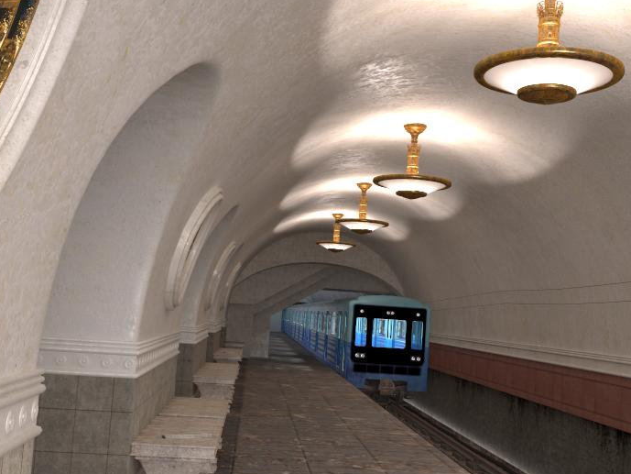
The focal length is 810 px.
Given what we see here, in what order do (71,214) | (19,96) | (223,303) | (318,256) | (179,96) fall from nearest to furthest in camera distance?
(19,96), (71,214), (179,96), (223,303), (318,256)

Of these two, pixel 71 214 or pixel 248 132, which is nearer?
pixel 71 214

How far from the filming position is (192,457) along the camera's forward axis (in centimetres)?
588

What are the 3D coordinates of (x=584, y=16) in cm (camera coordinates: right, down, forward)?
(212, -173, 636)

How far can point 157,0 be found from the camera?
118 inches

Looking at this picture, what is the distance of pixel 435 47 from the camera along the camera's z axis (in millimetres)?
7286

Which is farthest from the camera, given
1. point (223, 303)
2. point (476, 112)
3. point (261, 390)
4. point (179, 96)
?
point (223, 303)

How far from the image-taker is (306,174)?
12.8m

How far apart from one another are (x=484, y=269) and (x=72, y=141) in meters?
13.5

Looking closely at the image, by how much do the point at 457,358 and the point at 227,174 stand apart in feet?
40.1

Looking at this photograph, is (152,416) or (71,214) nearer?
(71,214)

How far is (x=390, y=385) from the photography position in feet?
68.2

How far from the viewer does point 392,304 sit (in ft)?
68.9

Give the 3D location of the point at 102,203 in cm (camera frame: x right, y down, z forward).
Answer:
(-150, -24, 575)

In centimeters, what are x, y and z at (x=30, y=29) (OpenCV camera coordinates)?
(-72, -52, 208)

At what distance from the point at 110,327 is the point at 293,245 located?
61.6 feet

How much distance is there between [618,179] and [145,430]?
5.76m

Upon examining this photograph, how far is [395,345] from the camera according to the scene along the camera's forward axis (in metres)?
20.9

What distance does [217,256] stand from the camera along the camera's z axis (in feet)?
40.2

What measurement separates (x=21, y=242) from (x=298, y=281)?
23207mm

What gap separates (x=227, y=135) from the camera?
627cm

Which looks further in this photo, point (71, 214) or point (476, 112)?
point (476, 112)

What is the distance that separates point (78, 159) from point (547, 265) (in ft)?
34.2
